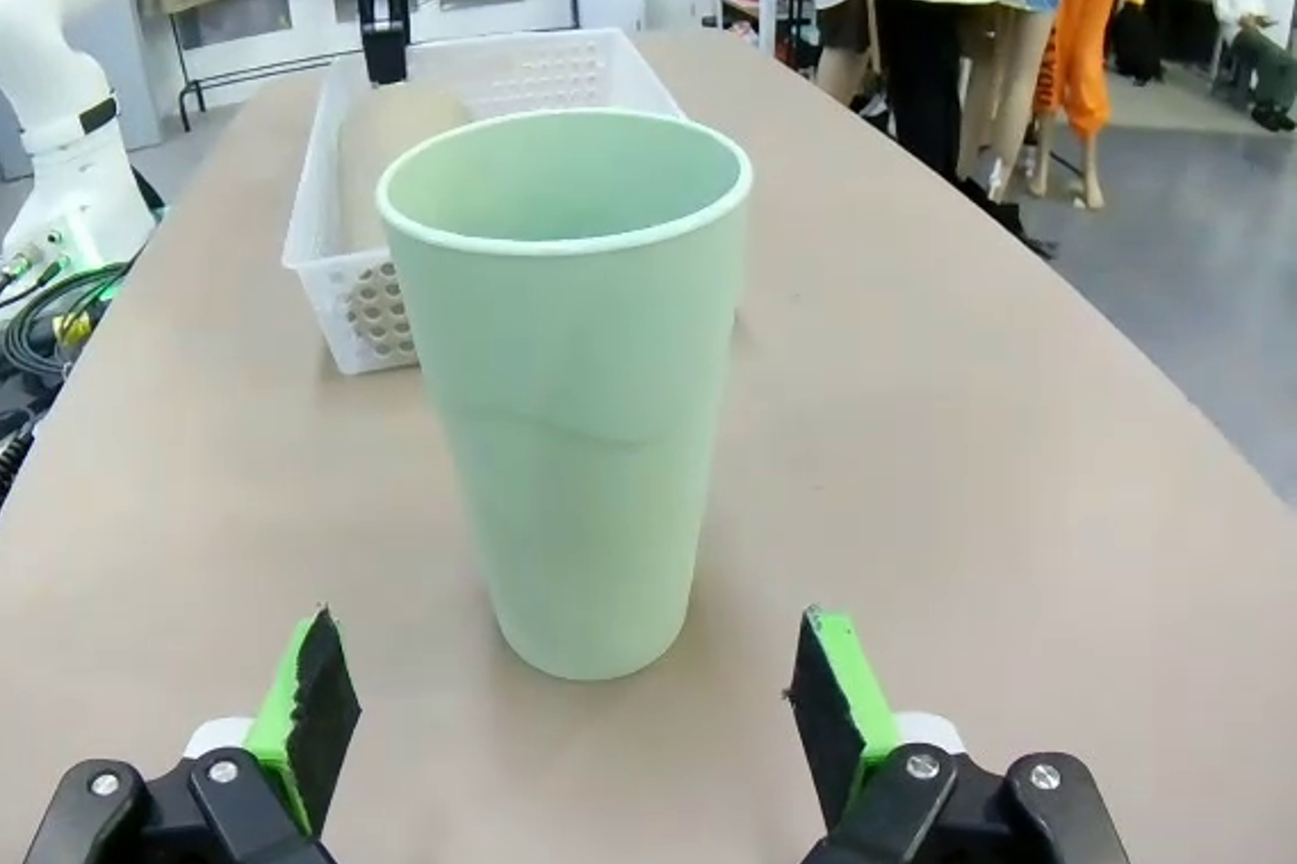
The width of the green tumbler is 7 centimetres.
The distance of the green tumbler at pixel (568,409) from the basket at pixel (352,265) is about 20 centimetres.
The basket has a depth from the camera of 35 centimetres.
